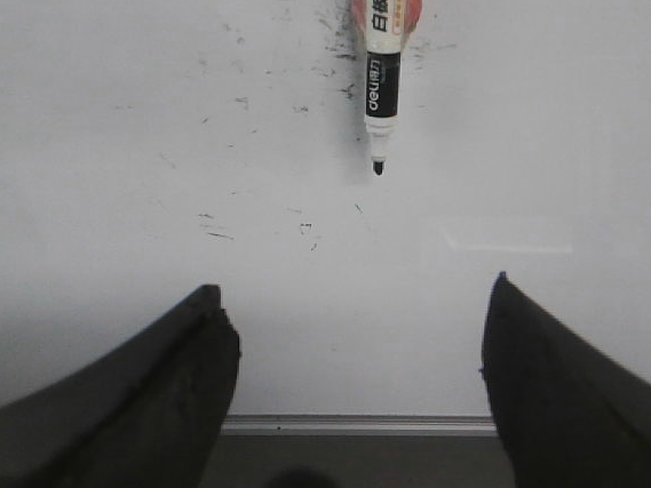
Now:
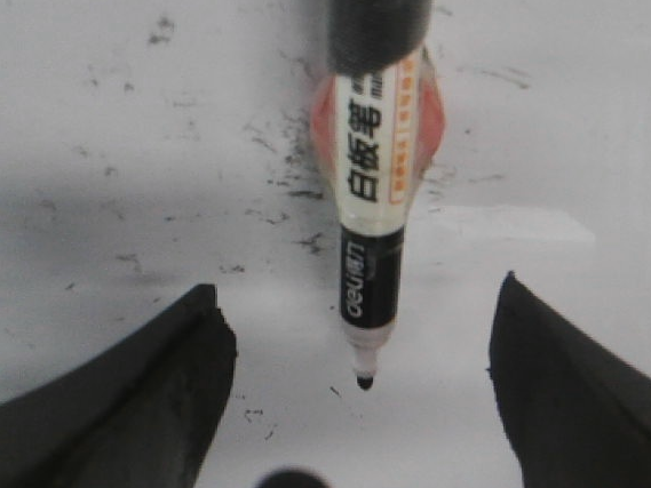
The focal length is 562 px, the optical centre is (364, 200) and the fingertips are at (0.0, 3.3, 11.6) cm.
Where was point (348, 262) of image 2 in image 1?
[371, 74]
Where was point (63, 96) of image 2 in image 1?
out of view
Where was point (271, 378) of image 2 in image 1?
[318, 197]
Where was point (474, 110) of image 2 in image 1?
[437, 2]
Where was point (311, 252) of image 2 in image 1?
[347, 97]
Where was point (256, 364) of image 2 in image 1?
[310, 184]
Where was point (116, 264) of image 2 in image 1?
[234, 104]
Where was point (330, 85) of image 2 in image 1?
out of view
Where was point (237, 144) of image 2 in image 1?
[310, 23]
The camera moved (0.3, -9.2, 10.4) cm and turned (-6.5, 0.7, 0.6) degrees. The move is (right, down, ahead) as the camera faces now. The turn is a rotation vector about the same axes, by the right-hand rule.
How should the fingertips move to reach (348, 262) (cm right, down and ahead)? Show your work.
Match in image 1: (371, 74)
Lens distortion: small
Without the rotation = (371, 74) rotated by (6.5, -0.7, -0.6) degrees = (363, 5)
Disparity in y = 5 - 262 = -257 px
Pixels from centre = 5 - 200 = -195 px
Depth = (focal length * move down - pixels from centre * move ahead) / disparity = (562 * (-9.2) - (-195) * 10.4) / (-257) = (-5170.4 - (-2028)) / (-257) = -3142.4 / (-257) = 12.2 cm
Right of the camera = (x - centre x) * depth / focal length = (348 - 364) * 12.2 / 562 = -0.3 cm
Down from the camera = (y - centre y) * depth / focal length = (262 - 200) * 12.2 / 562 = 1.3 cm
Offset = (right, down, depth) - fingertips = (-0.3, 1.3, 12.2) - (0.0, 3.3, 11.6) = (-0.3, -2.0, 0.6) cm
Would the fingertips close on that exact spot? maybe
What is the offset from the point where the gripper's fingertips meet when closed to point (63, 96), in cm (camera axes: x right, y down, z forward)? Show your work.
Match in image 1: out of view, so can't triangulate
Estimated depth: about 12.7 cm
Right of the camera = (x - centre x) * depth / focal length = (63 - 364) * 12.7 / 562 = -6.8 cm
Down from the camera = (y - centre y) * depth / focal length = (96 - 200) * 12.7 / 562 = -2.4 cm
Offset = (right, down, depth) - fingertips = (-6.8, -2.4, 12.7) - (0.0, 3.3, 11.6) = (-6.8, -5.7, 1.1) cm
Would the fingertips close on that exact spot? no
